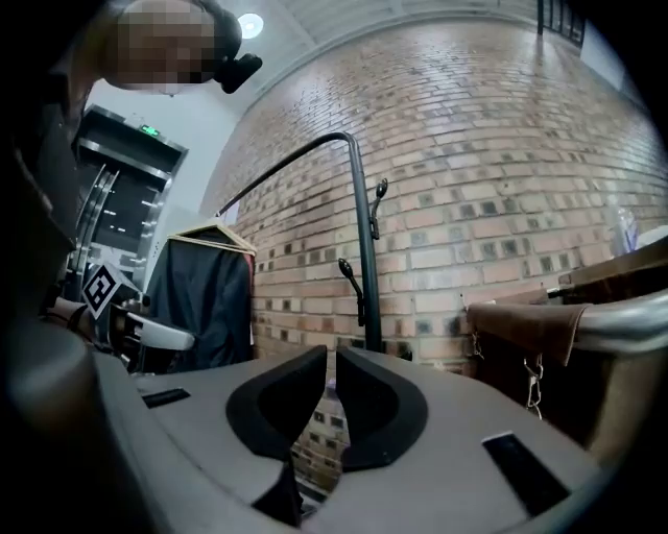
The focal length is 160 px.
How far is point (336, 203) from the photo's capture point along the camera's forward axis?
597 mm

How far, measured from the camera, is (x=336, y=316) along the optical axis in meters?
0.513

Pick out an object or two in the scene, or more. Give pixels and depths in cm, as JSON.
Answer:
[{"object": "dark garment", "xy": [204, 292], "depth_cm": 58.3}]

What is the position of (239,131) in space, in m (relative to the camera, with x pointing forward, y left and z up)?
(1.809, 1.498, 2.128)

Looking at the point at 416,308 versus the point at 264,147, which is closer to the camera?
the point at 416,308

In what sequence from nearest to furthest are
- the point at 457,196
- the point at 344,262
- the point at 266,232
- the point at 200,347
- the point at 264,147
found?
the point at 344,262 < the point at 457,196 < the point at 200,347 < the point at 266,232 < the point at 264,147

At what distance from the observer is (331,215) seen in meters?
0.599

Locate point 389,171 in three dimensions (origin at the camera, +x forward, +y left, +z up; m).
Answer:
(0.509, -0.200, 0.349)

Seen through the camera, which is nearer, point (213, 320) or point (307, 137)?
point (213, 320)

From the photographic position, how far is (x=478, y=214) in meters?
0.352

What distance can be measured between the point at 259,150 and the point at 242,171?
0.790 ft

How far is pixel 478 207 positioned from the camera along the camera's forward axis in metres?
0.354

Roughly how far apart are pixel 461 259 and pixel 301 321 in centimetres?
56.9

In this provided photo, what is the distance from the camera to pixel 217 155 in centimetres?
199.6

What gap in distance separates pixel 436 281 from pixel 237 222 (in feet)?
3.907

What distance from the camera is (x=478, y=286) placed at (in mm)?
331

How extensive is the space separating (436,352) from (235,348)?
2.552 feet

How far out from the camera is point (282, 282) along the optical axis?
2.175 feet
